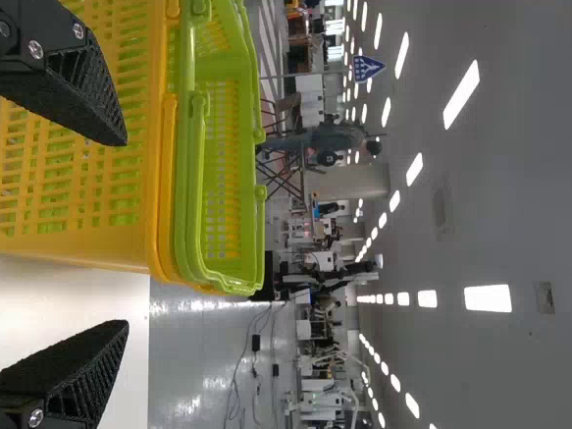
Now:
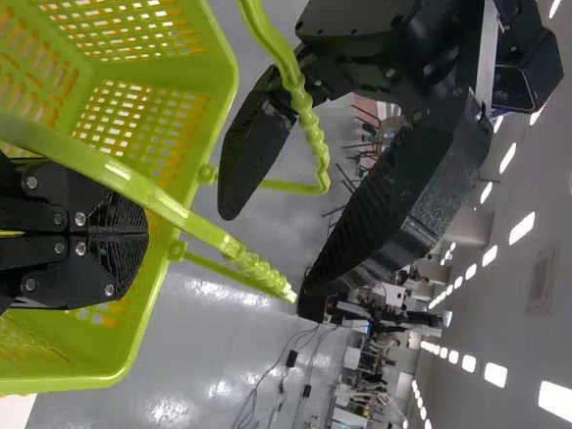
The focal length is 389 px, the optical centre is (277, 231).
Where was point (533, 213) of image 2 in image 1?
[420, 154]
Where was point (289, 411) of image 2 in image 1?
[267, 393]
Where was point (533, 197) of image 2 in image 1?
[416, 140]
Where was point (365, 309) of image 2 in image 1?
[309, 275]
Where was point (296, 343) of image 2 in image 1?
[256, 327]
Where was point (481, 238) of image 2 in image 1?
[382, 187]
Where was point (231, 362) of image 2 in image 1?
[207, 359]
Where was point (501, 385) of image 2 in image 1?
[434, 305]
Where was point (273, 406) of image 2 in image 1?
[252, 392]
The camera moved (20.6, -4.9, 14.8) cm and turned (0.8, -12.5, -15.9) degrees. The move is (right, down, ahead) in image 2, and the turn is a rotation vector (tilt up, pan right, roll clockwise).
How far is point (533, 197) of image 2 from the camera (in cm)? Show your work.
Match in image 1: (416, 140)
Lens distortion: small
Corrected for the turn = (416, 140) rotated by (-0.8, 12.5, 15.9) degrees = (542, 194)
Shift in x = 542 - 533 = 9 px, too small to triangulate
Depth: about 594.7 cm
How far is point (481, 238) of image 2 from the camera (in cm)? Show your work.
Match in image 1: (382, 187)
Lens distortion: small
Corrected for the turn = (382, 187) rotated by (-0.8, 12.5, 15.9) degrees = (488, 234)
Shift in x = 488 - 481 = 7 px, too small to triangulate
Depth: about 846.9 cm
